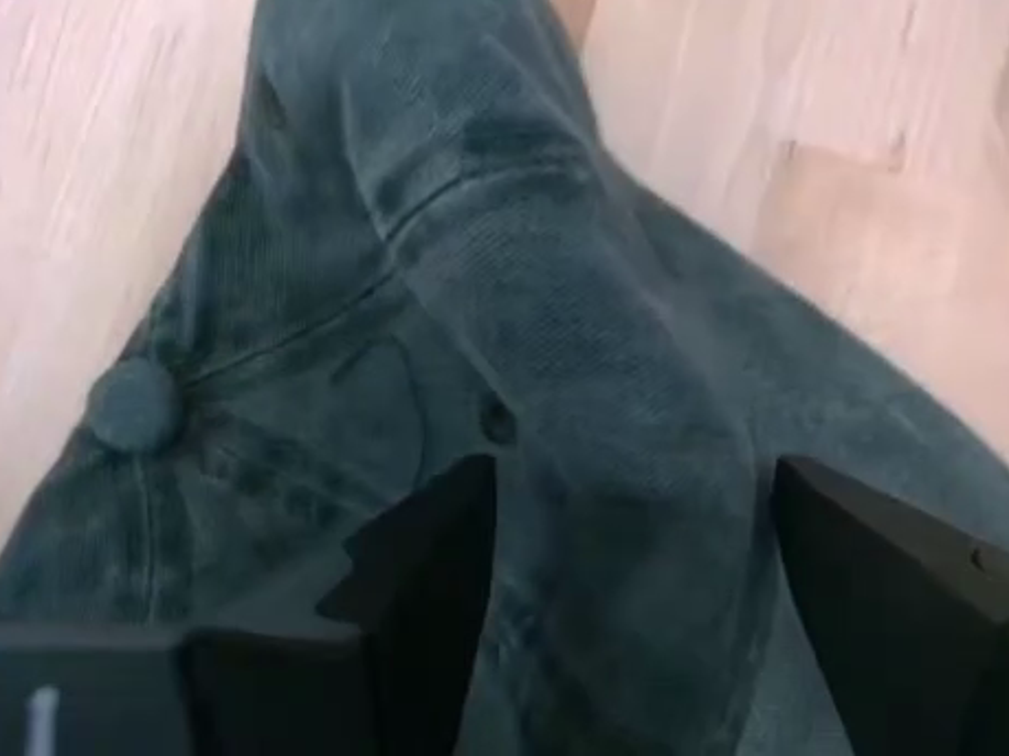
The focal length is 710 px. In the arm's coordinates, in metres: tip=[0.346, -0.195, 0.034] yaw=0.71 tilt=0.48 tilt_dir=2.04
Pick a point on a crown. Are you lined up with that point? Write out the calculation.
Crown: at (614, 407)
Going straight down, the gripper lands at: (640, 492)
Offset right in the image ≈ -0.007 m
Offset up in the image ≈ 0.012 m
Image right, in the arm's axes = (cos(yaw), sin(yaw)) = (cos(0.71), sin(0.71)) = (0.758, 0.652)
Image up, in the arm's axes = (-sin(yaw), cos(yaw)) = (-0.652, 0.758)
Move = offset right × image right + offset up × image up = -0.007 × (0.758, 0.652) + 0.012 × (-0.652, 0.758) = (-0.013, 0.005) m
Goal = tip + move = (0.346, -0.195) + (-0.013, 0.005) = (0.333, -0.190) m
Distance to move = √((-0.013)² + 0.005²) = 0.014 m
Lined up (within 0.02 m)? 0.014 < 0.02, so yes
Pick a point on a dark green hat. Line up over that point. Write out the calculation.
Dark green hat: at (528, 253)
Going straight down, the gripper lands at: (640, 492)
Offset right in the image ≈ -0.019 m
Offset up in the image ≈ 0.032 m
Image right, in the arm's axes = (cos(yaw), sin(yaw)) = (cos(0.71), sin(0.71)) = (0.758, 0.652)
Image up, in the arm's axes = (-sin(yaw), cos(yaw)) = (-0.652, 0.758)
Move = offset right × image right + offset up × image up = -0.019 × (0.758, 0.652) + 0.032 × (-0.652, 0.758) = (-0.035, 0.012) m
Goal = tip + move = (0.346, -0.195) + (-0.035, 0.012) = (0.311, -0.183) m
Distance to move = √((-0.035)² + 0.012²) = 0.037 m
Already lined up (within 0.02 m)? 0.037 ≥ 0.02, so no
